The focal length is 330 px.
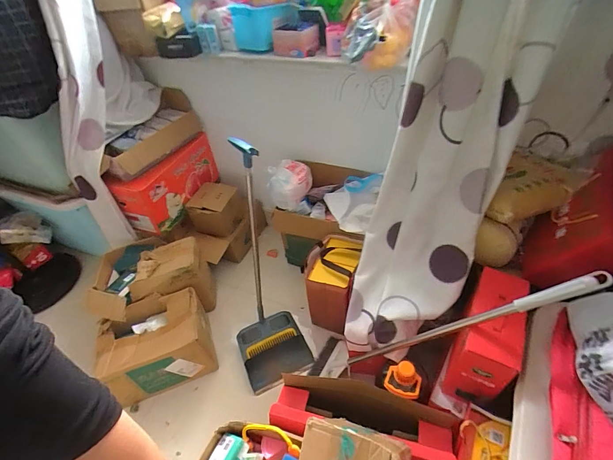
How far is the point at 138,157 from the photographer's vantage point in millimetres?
1300

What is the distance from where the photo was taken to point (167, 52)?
1.157m

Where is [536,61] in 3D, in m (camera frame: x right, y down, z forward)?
(0.459, -0.336, 0.655)

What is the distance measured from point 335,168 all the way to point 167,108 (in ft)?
2.579

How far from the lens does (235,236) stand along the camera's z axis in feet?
4.688

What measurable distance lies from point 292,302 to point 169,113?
96.9 centimetres

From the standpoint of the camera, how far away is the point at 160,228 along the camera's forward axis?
130.1 centimetres

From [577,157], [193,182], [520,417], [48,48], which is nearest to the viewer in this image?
[520,417]

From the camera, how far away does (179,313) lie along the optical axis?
1.180 meters

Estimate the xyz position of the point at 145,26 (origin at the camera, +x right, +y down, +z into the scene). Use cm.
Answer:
(-57.6, -72.6, 117.3)

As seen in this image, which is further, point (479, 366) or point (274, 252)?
point (274, 252)

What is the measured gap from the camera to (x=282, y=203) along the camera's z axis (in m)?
1.241

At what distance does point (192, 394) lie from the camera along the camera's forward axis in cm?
115.5

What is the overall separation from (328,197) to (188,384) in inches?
32.94

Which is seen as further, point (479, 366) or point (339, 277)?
point (339, 277)

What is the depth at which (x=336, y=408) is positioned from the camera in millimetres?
856

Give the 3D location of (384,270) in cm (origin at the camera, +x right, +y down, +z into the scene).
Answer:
(22.9, 12.0, 97.2)

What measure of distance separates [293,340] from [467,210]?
73.1cm

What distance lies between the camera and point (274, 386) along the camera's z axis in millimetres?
1133

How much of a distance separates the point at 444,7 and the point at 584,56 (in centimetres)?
39.8

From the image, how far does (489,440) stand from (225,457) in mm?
605

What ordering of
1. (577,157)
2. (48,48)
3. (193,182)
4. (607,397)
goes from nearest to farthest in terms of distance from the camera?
(607,397), (577,157), (48,48), (193,182)

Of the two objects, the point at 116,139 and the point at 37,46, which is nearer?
the point at 37,46
